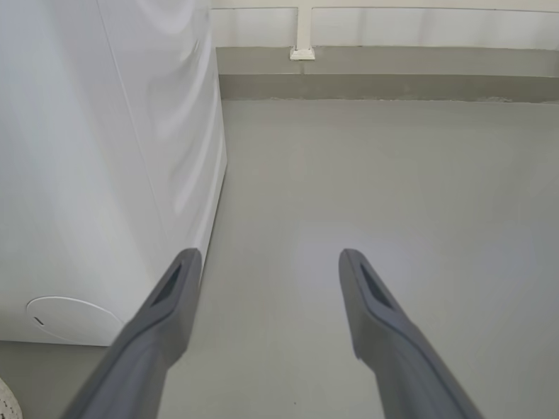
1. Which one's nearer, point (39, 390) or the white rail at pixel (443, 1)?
Point (39, 390).
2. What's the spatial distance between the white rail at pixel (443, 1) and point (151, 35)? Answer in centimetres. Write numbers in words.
Eighty-eight centimetres.
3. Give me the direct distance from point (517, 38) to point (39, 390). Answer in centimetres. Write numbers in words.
One hundred forty-one centimetres.
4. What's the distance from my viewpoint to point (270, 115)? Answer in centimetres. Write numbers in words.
Eighty-nine centimetres.
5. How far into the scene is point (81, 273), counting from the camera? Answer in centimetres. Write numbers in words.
Thirty centimetres.
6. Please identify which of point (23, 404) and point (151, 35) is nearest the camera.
Point (151, 35).
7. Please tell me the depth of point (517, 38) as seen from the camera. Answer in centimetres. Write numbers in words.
One hundred seven centimetres.
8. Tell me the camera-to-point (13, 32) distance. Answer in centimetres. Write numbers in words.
Sixteen centimetres.
